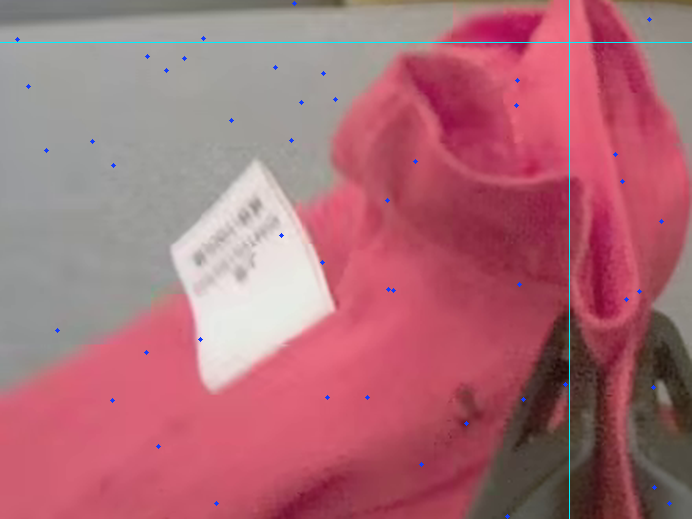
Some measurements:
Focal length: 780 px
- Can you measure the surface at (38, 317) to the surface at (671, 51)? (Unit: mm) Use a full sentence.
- The straight-line distance between the surface at (38, 317) and the surface at (671, 51) is 336 millimetres.
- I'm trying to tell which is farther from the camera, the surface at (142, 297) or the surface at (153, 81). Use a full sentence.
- Between the surface at (142, 297) and the surface at (153, 81), the greater distance from the camera belongs to the surface at (153, 81).
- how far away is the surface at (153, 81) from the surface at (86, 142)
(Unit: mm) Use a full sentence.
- Measured in 3D, the distance from the surface at (86, 142) to the surface at (153, 81) is 52 millimetres.
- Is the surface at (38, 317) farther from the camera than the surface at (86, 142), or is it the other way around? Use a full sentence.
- Between the surface at (86, 142) and the surface at (38, 317), the one that lies farther from the camera is the surface at (86, 142).
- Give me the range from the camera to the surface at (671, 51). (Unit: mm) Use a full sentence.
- In this image, the depth of the surface at (671, 51) is roughly 423 millimetres.
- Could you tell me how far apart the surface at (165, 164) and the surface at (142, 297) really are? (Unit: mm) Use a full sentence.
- A string stretched from the surface at (165, 164) to the surface at (142, 297) would measure 75 millimetres.
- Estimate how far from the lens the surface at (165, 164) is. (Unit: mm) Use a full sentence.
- Looking through the camera, the surface at (165, 164) is about 374 millimetres away.
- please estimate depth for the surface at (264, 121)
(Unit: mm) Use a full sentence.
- From the look of it, the surface at (264, 121) is 389 millimetres from the camera.
